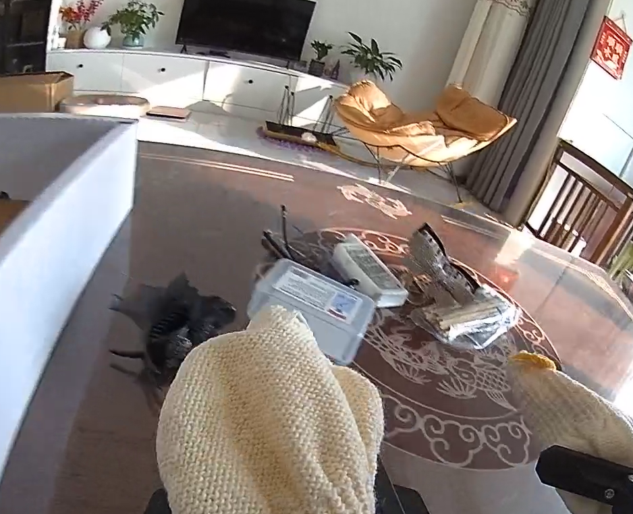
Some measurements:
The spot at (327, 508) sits 6.8cm from the camera.
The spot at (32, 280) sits 19.4cm from the camera.
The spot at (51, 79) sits 215.0cm from the camera.
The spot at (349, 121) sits 198.8cm from the camera.
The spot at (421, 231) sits 41.5cm from the camera.
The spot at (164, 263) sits 35.6cm from the camera.
